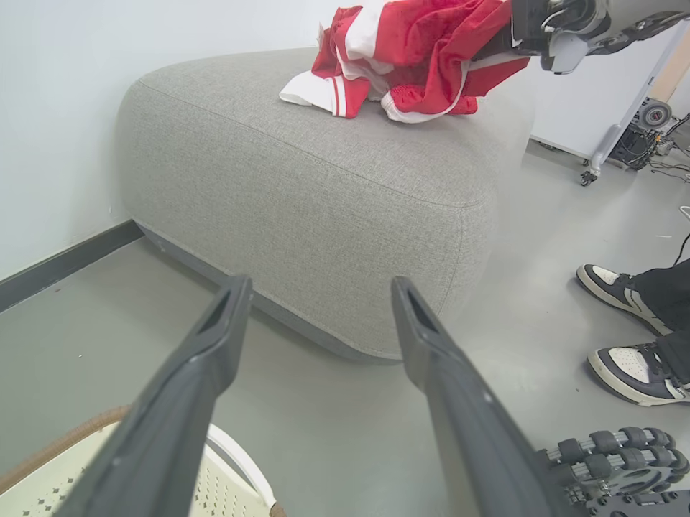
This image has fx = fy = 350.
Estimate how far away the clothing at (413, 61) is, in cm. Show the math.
True size ~ 25.6 cm
Edges: (315, 61), (527, 61)
Apparent size = 527 - 315 = 212 px
Depth = focal length * true size / apparent size = 350 * 25.6 / 212 = 42.3 cm
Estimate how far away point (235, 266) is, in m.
0.488
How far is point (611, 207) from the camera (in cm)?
127.3
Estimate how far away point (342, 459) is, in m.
0.464
